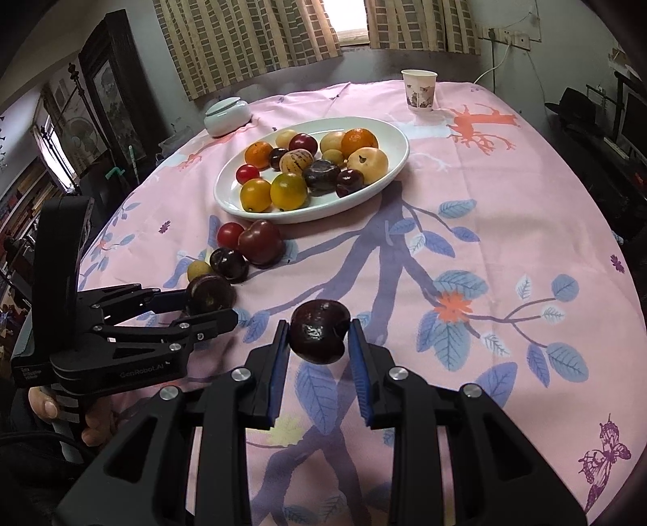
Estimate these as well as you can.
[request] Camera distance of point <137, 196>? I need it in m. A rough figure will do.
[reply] 0.46
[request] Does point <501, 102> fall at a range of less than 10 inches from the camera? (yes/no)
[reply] No
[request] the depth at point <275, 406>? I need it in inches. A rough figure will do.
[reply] 3
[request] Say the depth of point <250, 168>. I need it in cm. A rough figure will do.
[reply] 31
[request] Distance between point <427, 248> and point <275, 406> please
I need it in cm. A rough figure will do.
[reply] 17
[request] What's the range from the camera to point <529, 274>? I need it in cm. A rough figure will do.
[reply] 15
